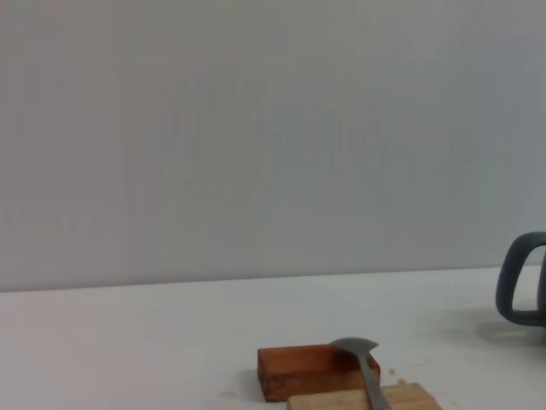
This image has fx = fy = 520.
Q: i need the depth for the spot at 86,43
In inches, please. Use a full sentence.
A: Along the camera's viewing axis, the spot at 86,43 is 15.7 inches out.
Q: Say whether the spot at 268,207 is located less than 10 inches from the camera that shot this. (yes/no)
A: No
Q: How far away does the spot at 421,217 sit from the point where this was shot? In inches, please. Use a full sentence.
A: The spot at 421,217 lies at roughly 19.1 inches from the camera.
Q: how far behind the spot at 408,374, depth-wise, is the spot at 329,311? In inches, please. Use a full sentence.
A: The spot at 329,311 is more remote from the camera than the spot at 408,374 by 3.4 inches.
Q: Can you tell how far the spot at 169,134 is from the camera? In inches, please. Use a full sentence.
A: The distance between the camera and the spot at 169,134 comes out to 16.9 inches.
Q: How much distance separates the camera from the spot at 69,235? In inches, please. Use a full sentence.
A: From where the picture was taken, the spot at 69,235 is about 17.2 inches away.
